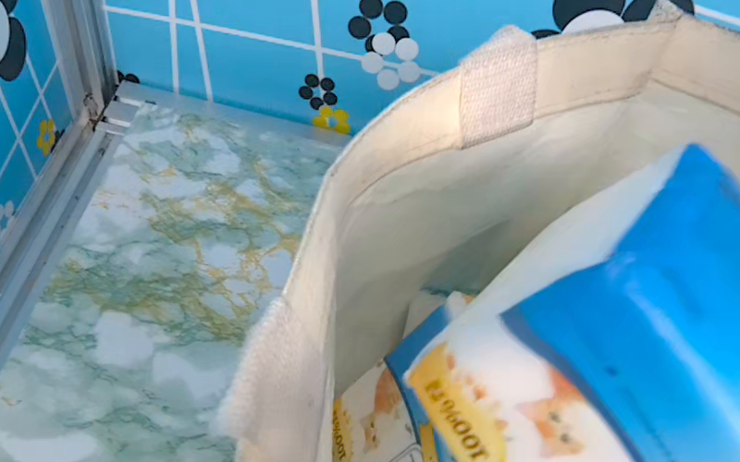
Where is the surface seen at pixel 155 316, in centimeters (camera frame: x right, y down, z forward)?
(-16.3, 6.2, 45.8)

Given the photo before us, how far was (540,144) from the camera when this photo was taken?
0.959 ft

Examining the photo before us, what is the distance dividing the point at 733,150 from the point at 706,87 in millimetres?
33

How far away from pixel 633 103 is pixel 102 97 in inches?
19.41

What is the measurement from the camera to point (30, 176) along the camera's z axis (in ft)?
1.800

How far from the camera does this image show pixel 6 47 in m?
0.493

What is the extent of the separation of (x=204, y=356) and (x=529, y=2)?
1.221 feet

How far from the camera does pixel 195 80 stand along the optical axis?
0.634m

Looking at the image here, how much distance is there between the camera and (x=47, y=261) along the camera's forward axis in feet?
1.601

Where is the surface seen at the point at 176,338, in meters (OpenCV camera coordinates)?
(-0.145, 0.076, 0.450)

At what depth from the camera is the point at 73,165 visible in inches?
22.04

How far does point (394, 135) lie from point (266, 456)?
0.416ft

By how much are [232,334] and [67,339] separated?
0.390 feet

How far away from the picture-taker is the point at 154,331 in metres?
0.450

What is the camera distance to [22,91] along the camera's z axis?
521 millimetres

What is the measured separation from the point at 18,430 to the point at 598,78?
394 millimetres

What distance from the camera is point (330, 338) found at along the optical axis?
0.198 meters

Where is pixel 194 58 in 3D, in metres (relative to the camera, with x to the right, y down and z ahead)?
(-0.173, -0.154, 0.616)
